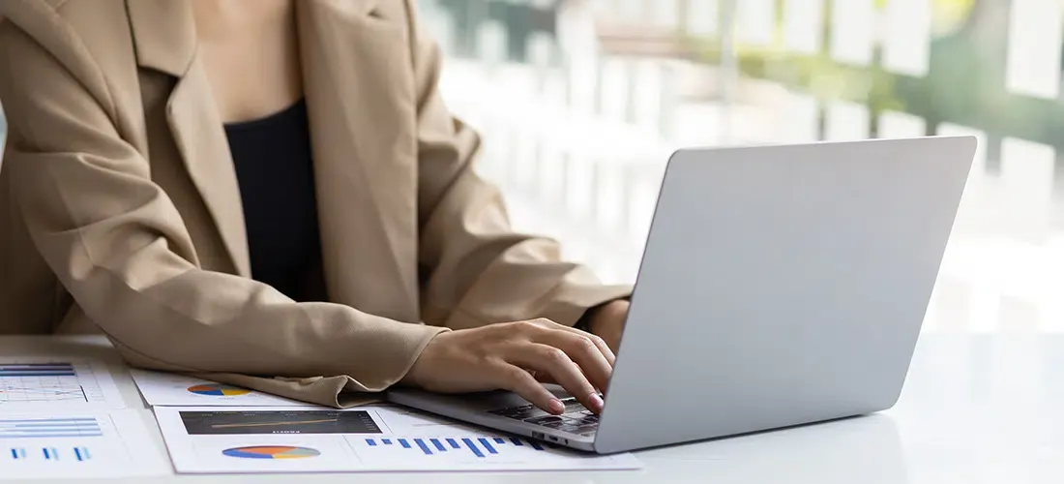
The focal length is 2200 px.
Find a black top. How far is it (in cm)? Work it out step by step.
Location: (279, 199)
Opposite edges: (268, 116), (291, 297)
Apparent size = sqrt((291 - 268)**2 + (297 - 116)**2) = 182 px
Physical size ~ 16.2 cm
Distance = focal length * physical size / apparent size = 2200 * 16.2 / 182 = 195.8 cm
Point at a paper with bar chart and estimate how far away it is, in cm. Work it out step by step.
Location: (355, 443)
Opposite edges: (160, 427), (636, 461)
Apparent size = sqrt((636 - 160)**2 + (461 - 427)**2) = 477 px
Physical size ~ 30.2 cm
Distance = focal length * physical size / apparent size = 2200 * 30.2 / 477 = 139.3 cm
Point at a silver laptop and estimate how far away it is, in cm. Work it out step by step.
Location: (764, 294)
Opposite edges: (525, 436), (972, 154)
Apparent size = sqrt((972 - 525)**2 + (436 - 154)**2) = 529 px
Physical size ~ 33.7 cm
Distance = focal length * physical size / apparent size = 2200 * 33.7 / 529 = 140.2 cm
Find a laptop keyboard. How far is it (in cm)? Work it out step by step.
Location: (555, 421)
Opposite edges: (488, 411), (597, 421)
Apparent size = sqrt((597 - 488)**2 + (421 - 411)**2) = 109 px
Physical size ~ 7.2 cm
Distance = focal length * physical size / apparent size = 2200 * 7.2 / 109 = 145.3 cm
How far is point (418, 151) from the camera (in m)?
1.960
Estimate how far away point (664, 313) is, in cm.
134.7
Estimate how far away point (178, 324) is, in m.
1.598
